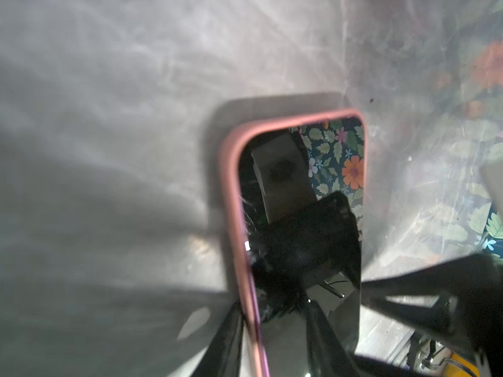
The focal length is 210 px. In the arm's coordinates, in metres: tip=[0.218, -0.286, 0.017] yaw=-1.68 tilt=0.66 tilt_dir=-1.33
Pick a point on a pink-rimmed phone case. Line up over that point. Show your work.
Pink-rimmed phone case: pixel (229, 197)
Going straight down, the gripper lands at: (274, 315)
Gap right in the picture ≈ -0.016 m
Gap up in the picture ≈ 0.053 m
Picture right, in the arm's axes = (cos(yaw), sin(yaw)) = (cos(-1.68), sin(-1.68)) = (-0.109, -0.994)
Picture up, in the arm's axes = (-sin(yaw), cos(yaw)) = (0.994, -0.109)
Move = gap right × picture right + gap up × picture up = -0.016 × (-0.109, -0.994) + 0.053 × (0.994, -0.109) = (0.054, 0.010) m
New position = tip + move = (0.218, -0.286) + (0.054, 0.010) = (0.272, -0.276) m
Distance to move = √(0.054² + 0.010²) = 0.055 m
Already lined up (within 0.02 m)? 0.055 ≥ 0.02, so no
